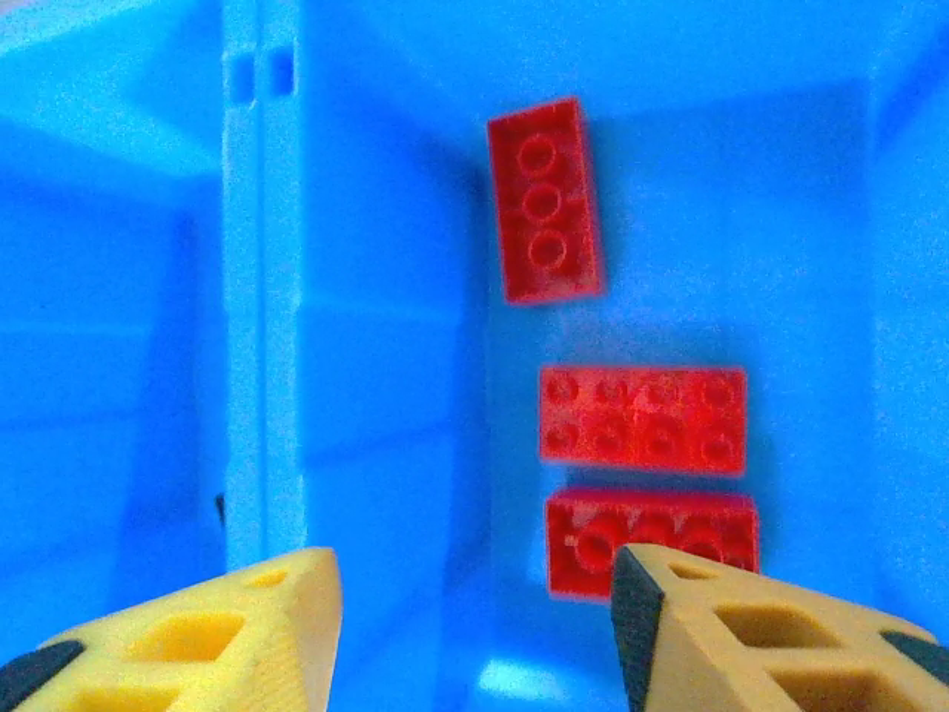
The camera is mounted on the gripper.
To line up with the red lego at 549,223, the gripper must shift right.
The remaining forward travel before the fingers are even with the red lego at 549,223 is 130 mm.
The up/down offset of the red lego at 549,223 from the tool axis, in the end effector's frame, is 26 mm up.
